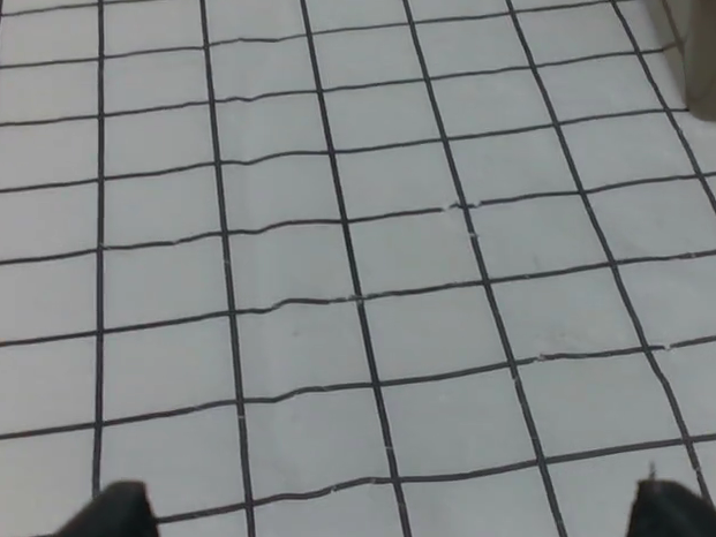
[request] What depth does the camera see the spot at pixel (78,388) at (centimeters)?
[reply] 36.2
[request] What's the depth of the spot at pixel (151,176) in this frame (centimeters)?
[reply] 43.1
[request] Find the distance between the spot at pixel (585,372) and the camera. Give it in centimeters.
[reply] 36.1
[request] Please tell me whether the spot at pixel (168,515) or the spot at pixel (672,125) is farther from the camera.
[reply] spot at pixel (672,125)
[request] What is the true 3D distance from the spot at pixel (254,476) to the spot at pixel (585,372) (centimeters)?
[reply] 12.0
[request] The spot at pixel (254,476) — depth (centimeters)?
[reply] 33.8
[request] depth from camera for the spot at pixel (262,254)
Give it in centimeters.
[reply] 40.1
